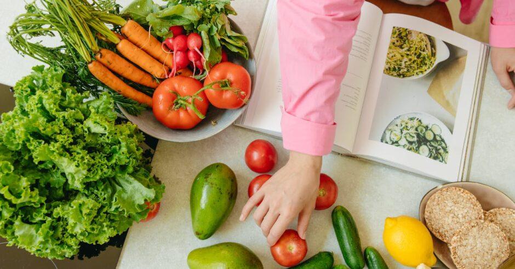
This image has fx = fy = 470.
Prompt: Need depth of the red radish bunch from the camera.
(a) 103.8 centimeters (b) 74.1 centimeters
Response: b

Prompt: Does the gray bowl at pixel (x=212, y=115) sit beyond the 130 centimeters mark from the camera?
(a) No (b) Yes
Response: a

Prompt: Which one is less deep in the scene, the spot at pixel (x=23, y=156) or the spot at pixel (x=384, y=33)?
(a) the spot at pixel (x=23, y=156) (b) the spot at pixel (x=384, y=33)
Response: a

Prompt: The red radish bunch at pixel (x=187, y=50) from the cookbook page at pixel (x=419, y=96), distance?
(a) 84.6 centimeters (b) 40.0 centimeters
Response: b

